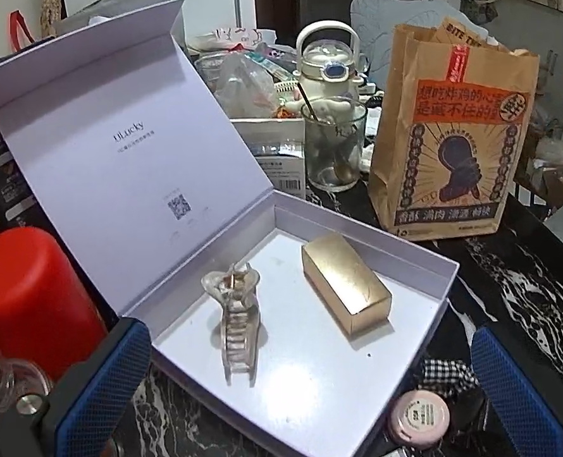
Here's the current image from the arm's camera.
Along the viewing direction, how far away is the spot at pixel column 138, row 117? In cm, please. Tell me briefly.
35.9 centimetres from the camera.
Given 70 centimetres, is the spot at pixel column 515, row 262 nearer the camera than that?
yes
Depth of the spot at pixel column 240, row 208 from the viewer? In cm, please. Tell me briefly.
Estimated at 41.0 centimetres.
Give the depth of the spot at pixel column 86, row 319 relative to the camera. In cm, please. Tell me briefly.
Looks like 28.0 centimetres.
How far off is the spot at pixel column 498, row 121 from whoever took this picture? In cm, please. Tell me briefly.
34.5 centimetres.
